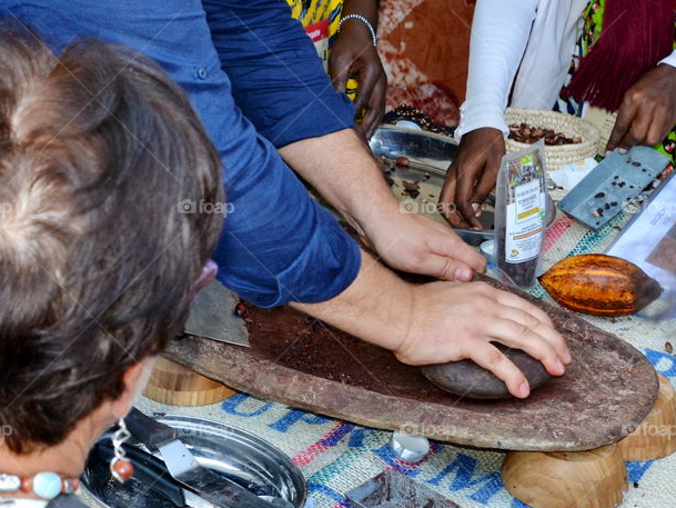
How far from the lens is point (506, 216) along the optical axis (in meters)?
1.86

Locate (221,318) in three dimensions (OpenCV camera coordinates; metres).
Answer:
(-0.19, 0.10, 1.64)

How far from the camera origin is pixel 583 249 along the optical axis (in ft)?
7.01

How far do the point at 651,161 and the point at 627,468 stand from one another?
908 mm

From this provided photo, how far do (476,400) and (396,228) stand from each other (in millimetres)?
433

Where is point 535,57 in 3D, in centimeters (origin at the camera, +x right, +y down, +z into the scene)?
(56, -55, 283)

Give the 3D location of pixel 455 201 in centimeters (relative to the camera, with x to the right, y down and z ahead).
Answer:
(26, -11, 219)

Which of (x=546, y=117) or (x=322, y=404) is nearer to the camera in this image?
(x=322, y=404)

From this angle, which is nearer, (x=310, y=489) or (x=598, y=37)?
(x=310, y=489)

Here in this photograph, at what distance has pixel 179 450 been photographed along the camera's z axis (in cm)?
139

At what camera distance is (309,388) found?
1.50 meters

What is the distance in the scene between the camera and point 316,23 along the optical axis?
2.66 metres

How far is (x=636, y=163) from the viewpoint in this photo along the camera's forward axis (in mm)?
2261

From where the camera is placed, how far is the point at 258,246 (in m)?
1.51

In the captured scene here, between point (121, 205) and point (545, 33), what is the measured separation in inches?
82.0

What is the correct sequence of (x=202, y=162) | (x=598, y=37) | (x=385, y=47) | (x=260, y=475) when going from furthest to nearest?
(x=385, y=47) > (x=598, y=37) > (x=260, y=475) > (x=202, y=162)

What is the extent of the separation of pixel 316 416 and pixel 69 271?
828 mm

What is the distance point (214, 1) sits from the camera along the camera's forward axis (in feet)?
6.30

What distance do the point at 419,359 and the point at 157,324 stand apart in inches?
27.0

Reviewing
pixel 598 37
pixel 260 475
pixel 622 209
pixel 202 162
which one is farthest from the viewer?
pixel 598 37

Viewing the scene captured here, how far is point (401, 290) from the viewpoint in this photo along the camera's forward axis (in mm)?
1644

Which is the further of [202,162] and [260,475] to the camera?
[260,475]

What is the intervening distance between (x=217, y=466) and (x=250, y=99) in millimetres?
815
